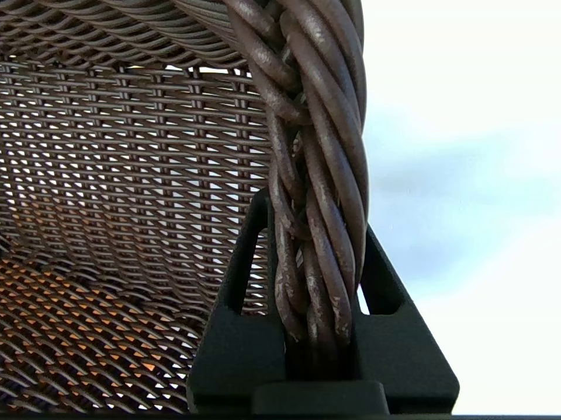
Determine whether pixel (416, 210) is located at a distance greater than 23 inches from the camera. no
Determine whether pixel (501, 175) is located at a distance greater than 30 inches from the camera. no
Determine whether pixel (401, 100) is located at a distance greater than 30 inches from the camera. no
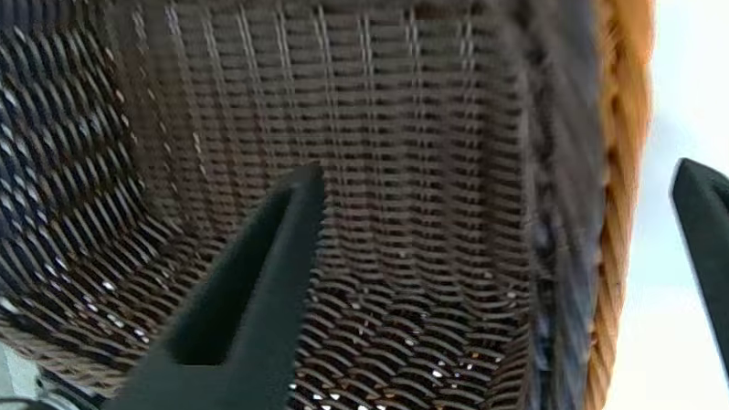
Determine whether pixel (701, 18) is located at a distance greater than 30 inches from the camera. no
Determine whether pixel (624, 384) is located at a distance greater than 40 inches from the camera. no
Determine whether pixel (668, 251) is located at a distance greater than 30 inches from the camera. no
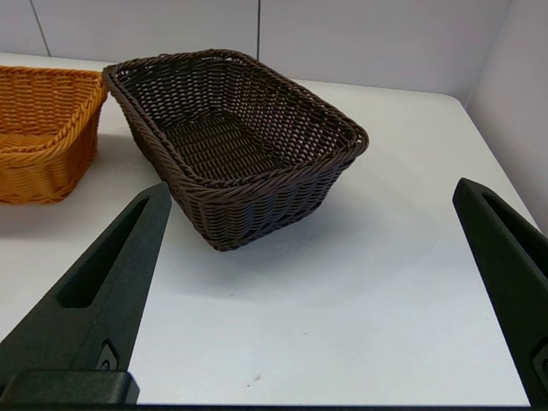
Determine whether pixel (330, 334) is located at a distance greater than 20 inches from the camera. no
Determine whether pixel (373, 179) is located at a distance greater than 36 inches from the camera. no
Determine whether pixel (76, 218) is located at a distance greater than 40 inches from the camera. no
